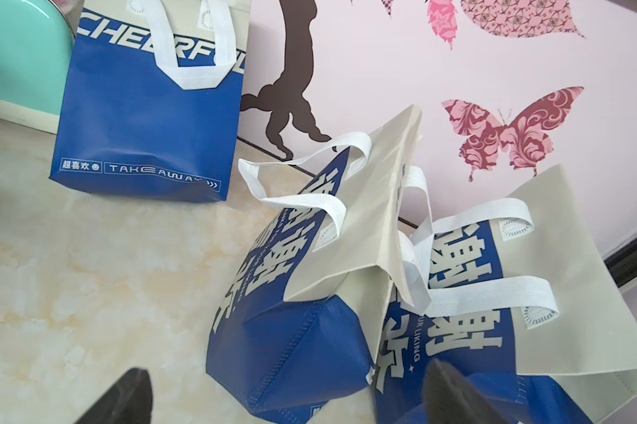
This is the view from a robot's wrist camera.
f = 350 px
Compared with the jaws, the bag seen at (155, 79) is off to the left.
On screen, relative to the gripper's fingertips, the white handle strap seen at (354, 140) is higher.
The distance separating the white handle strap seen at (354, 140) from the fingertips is 24.6 cm.
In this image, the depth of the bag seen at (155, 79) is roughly 41.3 cm.
